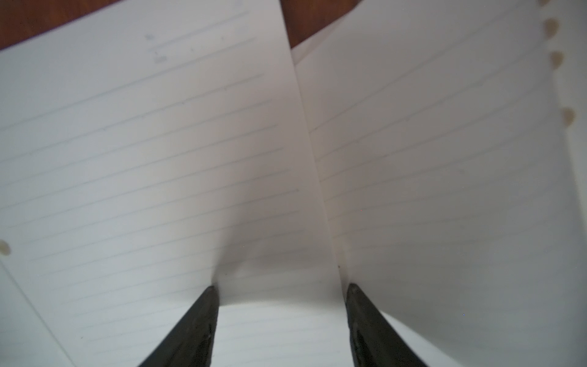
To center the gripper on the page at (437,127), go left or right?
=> right
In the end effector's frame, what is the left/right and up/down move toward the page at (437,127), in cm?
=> 5.5 cm right, 7.0 cm up
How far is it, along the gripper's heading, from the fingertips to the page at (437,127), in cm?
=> 1.4 cm
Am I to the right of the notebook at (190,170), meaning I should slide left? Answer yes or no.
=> yes
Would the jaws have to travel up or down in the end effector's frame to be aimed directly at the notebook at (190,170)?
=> up
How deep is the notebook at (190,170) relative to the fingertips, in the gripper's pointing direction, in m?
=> 0.012 m
